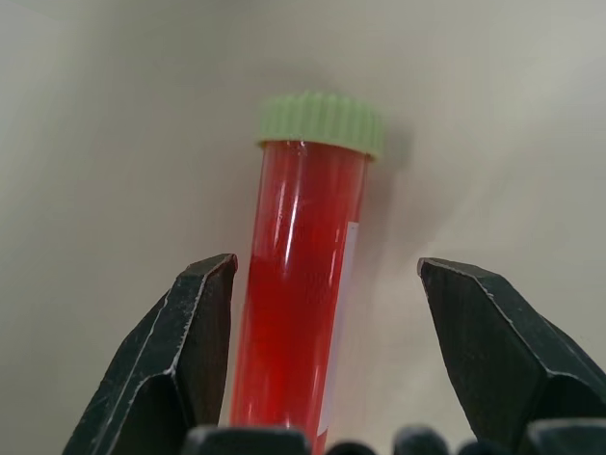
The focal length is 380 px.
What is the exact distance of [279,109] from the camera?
3.97 inches

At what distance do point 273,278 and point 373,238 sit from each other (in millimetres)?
38

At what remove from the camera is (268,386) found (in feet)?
0.34

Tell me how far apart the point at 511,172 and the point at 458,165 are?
0.02 metres

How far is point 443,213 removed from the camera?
0.397ft

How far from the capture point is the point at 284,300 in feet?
0.33

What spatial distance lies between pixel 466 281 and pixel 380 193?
4.9 centimetres

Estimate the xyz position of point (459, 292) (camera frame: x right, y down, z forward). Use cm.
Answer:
(3.4, 1.4, 8.3)

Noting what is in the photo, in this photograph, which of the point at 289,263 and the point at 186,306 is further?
the point at 289,263

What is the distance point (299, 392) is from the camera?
103mm

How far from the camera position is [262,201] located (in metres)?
0.10

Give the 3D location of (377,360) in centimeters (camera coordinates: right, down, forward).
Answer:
(2.3, 4.0, 11.5)

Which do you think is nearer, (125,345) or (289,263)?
(125,345)

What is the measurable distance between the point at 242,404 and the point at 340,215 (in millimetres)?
61

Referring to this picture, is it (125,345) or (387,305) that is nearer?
(125,345)

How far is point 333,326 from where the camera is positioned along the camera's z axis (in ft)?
0.35

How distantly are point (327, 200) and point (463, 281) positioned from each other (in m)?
0.04

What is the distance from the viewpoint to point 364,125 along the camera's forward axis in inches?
3.94

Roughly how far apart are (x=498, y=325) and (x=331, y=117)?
0.199ft

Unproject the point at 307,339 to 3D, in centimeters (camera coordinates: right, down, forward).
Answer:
(0.1, 3.0, 10.2)

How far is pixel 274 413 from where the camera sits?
0.339 feet
